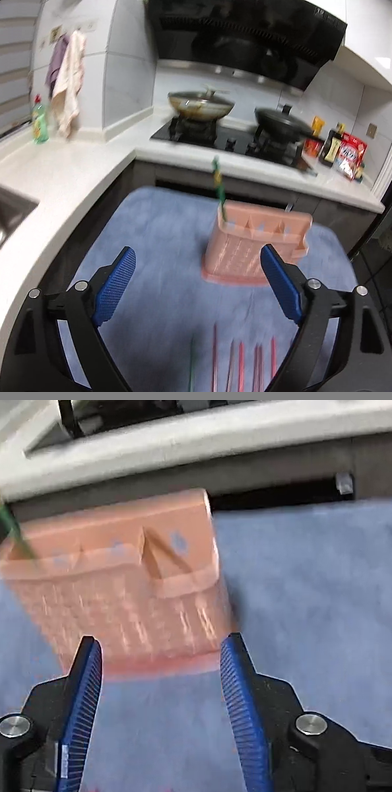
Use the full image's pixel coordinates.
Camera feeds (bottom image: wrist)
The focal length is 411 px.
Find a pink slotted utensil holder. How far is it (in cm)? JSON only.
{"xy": [122, 589], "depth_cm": 32.0}
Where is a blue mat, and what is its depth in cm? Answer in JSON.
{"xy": [355, 620], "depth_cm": 35.8}
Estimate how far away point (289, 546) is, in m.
0.469
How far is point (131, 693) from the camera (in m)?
0.371
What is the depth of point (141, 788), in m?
0.291
